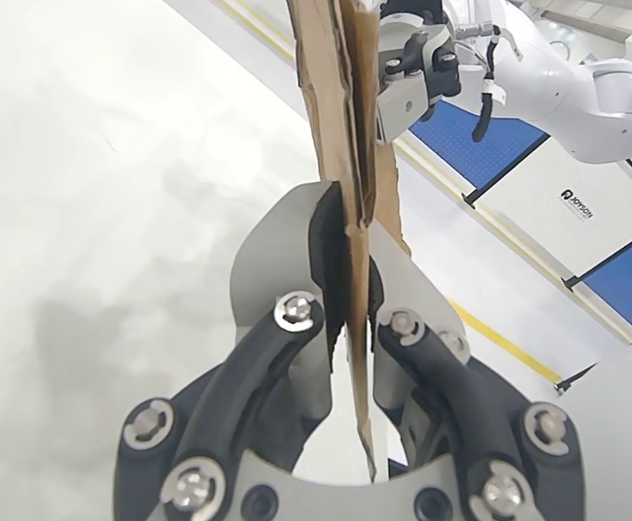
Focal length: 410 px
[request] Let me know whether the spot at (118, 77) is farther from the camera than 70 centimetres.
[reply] No
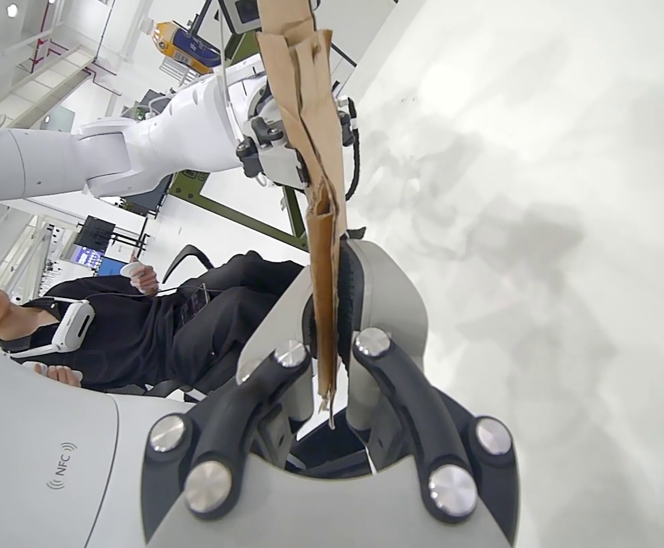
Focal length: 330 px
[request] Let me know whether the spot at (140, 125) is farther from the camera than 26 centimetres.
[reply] Yes
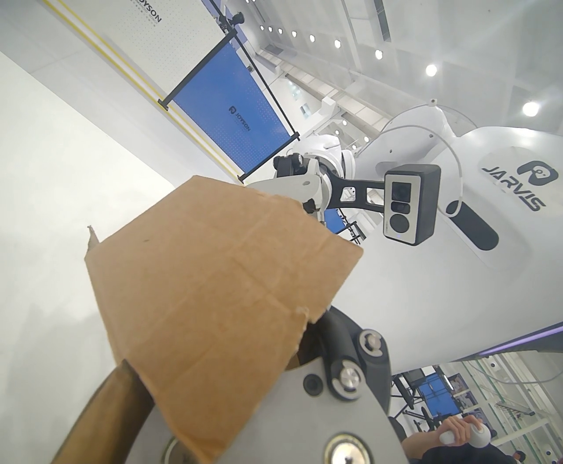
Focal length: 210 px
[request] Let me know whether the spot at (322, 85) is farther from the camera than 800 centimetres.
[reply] No
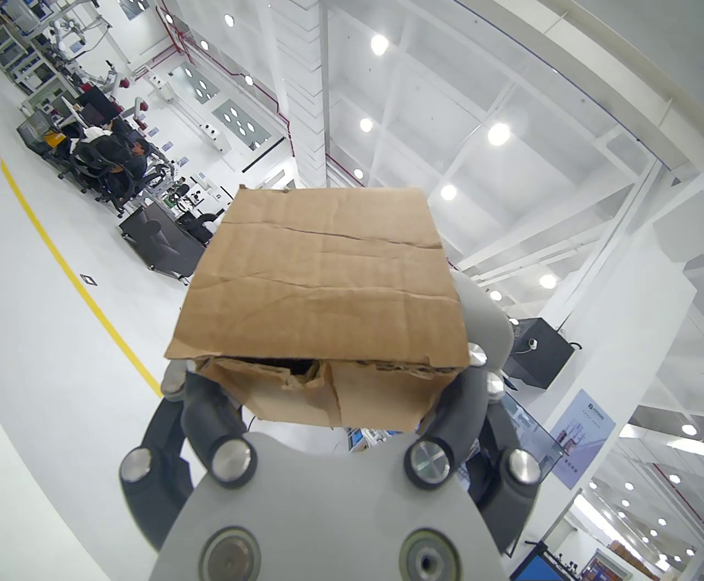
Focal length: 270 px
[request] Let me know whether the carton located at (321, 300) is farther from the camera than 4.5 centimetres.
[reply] Yes
